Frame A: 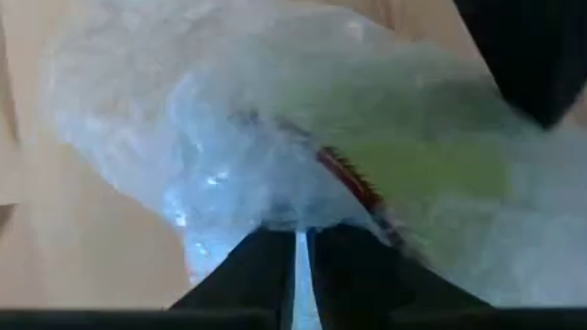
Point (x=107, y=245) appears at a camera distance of 0.159 m.
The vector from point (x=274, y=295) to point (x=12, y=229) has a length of 0.131 m.
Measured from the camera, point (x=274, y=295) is 0.061 m away.
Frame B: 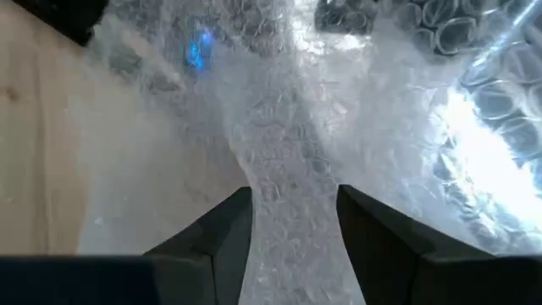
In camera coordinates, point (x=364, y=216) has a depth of 0.081 m.
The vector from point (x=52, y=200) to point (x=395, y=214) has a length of 0.337 m.
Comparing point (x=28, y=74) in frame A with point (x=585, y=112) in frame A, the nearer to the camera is point (x=28, y=74) in frame A.
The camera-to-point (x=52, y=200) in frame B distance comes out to 0.286 m.
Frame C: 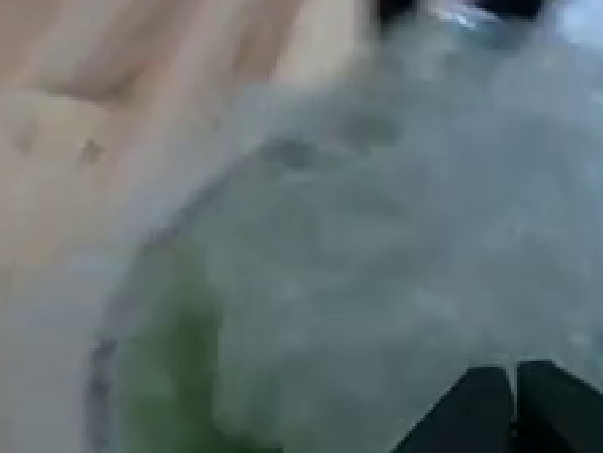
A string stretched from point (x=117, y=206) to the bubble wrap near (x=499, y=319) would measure 0.174 m.
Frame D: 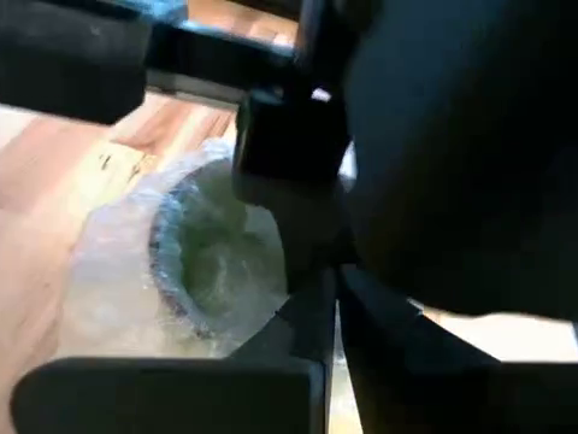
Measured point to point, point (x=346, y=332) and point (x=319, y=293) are 0.010 m apart.
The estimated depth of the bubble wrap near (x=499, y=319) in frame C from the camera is 0.121 m.
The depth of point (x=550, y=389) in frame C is 0.091 m.
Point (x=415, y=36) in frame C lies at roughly 0.142 m from the camera.
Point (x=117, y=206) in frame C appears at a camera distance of 0.273 m.
